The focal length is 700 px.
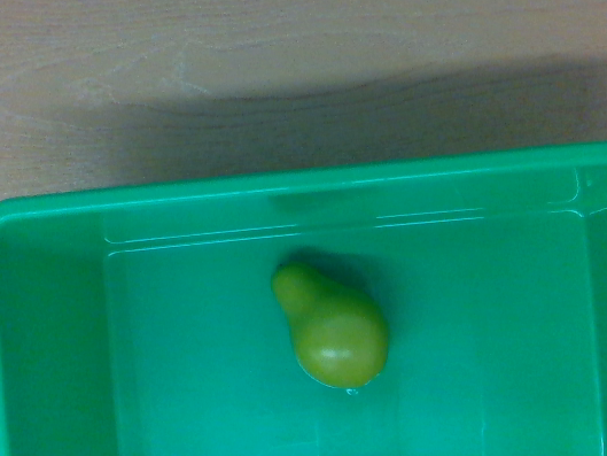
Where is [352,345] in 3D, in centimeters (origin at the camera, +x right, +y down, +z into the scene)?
(3.2, 7.5, 44.6)

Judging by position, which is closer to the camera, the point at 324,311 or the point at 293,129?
the point at 324,311

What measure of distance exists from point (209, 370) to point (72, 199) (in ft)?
0.603

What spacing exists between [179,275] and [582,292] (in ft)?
0.946

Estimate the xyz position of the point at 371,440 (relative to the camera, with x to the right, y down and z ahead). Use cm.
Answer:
(4.9, 15.3, 50.3)

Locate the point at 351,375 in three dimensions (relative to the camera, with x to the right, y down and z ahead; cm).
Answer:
(3.1, 9.4, 44.8)

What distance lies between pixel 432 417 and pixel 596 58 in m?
0.280

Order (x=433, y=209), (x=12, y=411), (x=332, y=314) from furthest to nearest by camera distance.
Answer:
(x=433, y=209)
(x=332, y=314)
(x=12, y=411)

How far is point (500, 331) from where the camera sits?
19.81 inches

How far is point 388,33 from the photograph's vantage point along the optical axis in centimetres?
50.7

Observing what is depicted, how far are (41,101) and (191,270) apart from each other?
164mm

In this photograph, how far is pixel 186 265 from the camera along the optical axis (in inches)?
20.03

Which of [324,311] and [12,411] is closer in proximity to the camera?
[12,411]

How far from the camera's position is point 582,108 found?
505 mm

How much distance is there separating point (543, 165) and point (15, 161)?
0.364 metres

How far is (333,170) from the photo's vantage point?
381mm

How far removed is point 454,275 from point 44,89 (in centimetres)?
32.6

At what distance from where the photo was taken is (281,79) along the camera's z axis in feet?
1.670

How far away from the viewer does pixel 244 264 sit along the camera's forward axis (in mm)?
508

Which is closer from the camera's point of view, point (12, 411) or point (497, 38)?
point (12, 411)

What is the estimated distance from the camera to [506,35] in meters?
0.506

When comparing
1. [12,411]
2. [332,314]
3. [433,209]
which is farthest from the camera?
[433,209]

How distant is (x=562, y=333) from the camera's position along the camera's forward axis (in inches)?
19.77
